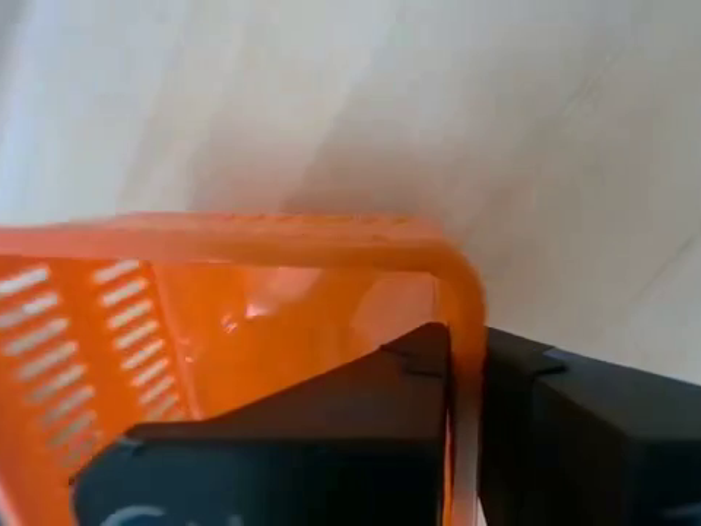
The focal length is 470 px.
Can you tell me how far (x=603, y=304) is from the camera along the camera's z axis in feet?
0.416

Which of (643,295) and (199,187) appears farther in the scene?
(199,187)

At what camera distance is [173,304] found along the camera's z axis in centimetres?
17.4

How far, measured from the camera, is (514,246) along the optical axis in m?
0.130

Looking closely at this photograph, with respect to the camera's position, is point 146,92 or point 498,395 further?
point 146,92

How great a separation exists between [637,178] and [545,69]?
3.6 cm

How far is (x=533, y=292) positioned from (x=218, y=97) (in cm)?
11.0

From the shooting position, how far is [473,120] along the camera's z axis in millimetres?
123

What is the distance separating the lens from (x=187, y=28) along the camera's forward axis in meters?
0.143

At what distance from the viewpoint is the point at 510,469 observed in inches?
2.35

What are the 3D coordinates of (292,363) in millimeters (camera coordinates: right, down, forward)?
(-20, 35, 168)

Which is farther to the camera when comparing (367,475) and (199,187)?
(199,187)

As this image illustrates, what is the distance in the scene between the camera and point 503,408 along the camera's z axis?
0.066 meters

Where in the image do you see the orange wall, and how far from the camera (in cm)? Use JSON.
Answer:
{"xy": [462, 344], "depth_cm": 7.6}

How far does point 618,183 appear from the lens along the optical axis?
11.6 centimetres

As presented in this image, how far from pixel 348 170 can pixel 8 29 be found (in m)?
0.122

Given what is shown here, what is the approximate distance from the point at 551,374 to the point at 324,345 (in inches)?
4.28

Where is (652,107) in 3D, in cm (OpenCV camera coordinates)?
(7.3, -3.8, 10.8)
